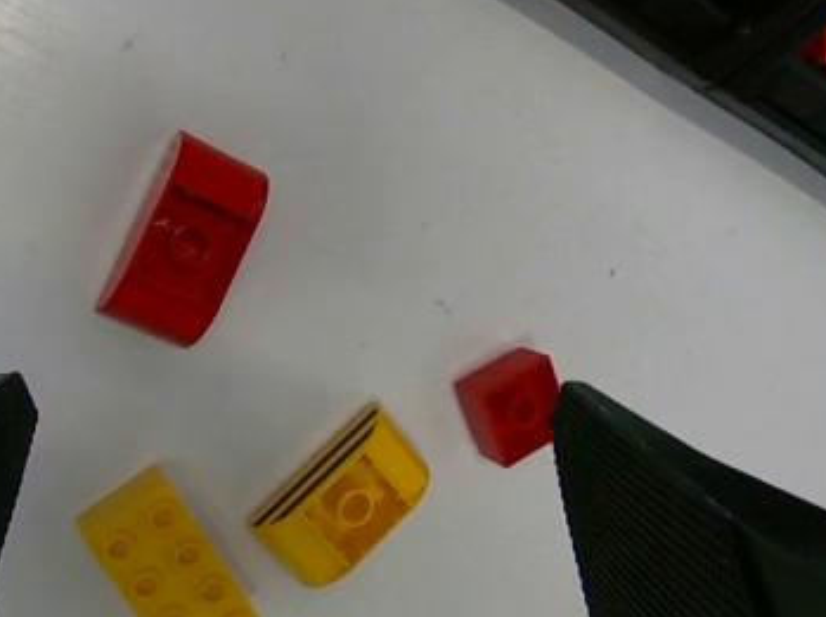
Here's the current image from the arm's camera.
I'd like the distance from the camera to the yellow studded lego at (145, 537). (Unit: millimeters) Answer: 291 millimeters
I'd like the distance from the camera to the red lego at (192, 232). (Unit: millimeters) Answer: 282 millimeters
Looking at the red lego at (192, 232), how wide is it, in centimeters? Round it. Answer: 3 centimeters
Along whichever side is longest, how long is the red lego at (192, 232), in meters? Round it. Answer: 0.06 meters
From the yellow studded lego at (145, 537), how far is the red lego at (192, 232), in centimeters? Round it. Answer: 10 centimeters
